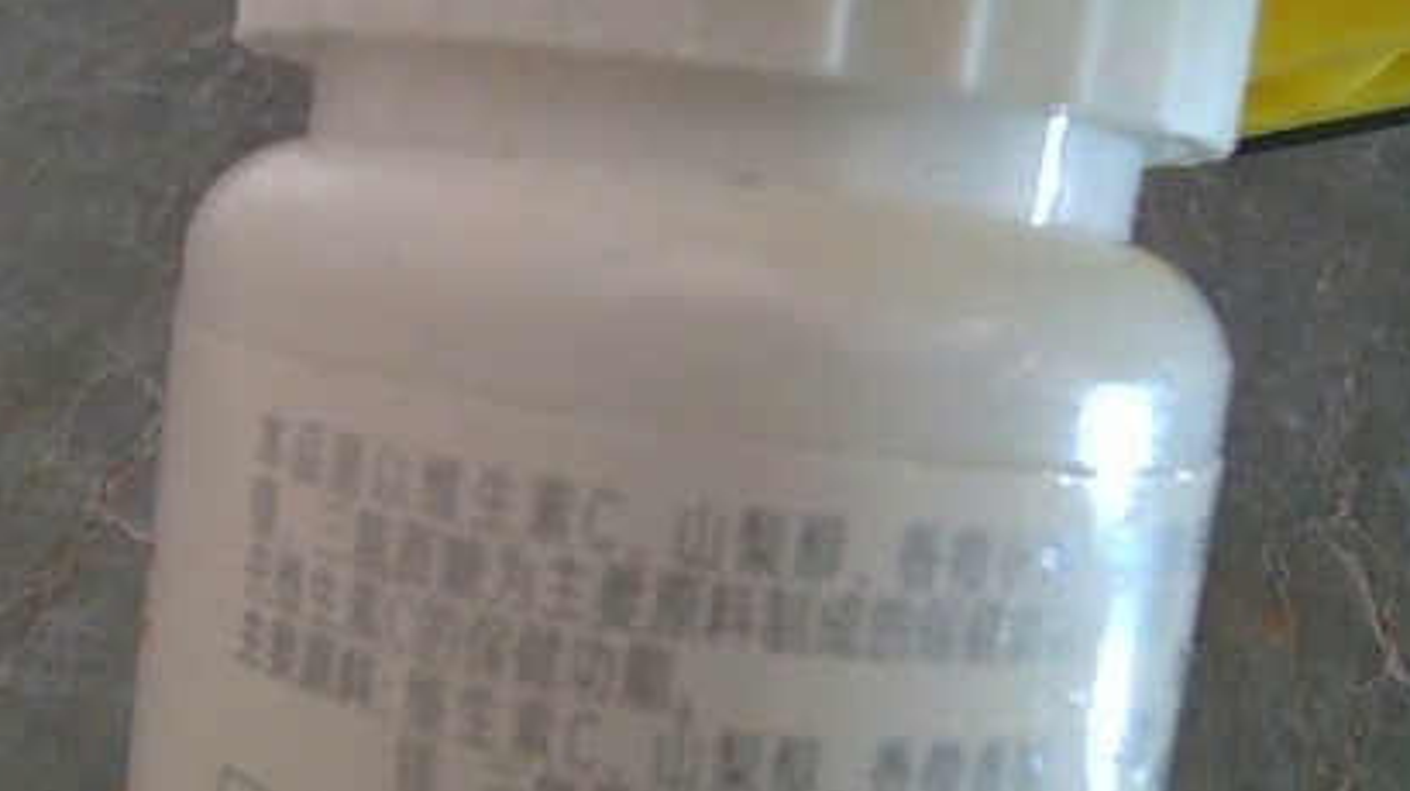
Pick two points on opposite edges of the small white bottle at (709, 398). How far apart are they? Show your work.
Actual size ≈ 4.5 cm
Edge pixels: (178, 342), (1218, 452)
Size in the image = sqrt((1218 - 178)^2 + (452 - 342)^2) = 1046 px
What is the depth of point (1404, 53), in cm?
7.9
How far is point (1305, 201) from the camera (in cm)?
40.2
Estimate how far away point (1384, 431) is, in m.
0.347
